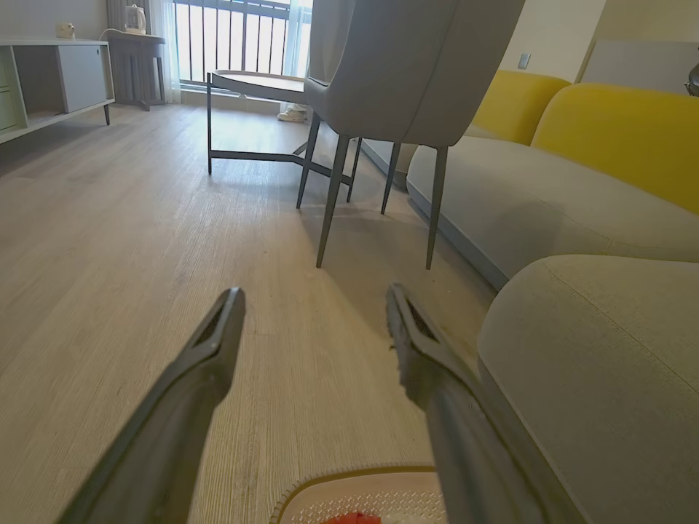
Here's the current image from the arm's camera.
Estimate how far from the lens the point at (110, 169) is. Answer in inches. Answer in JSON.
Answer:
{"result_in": 63.1}
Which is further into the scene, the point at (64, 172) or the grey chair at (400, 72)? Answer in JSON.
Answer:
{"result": "point at (64, 172)"}
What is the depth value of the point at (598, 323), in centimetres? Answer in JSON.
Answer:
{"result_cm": 51.9}
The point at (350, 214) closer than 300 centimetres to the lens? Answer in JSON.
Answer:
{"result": true}
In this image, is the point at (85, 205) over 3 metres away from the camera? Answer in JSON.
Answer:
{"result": false}
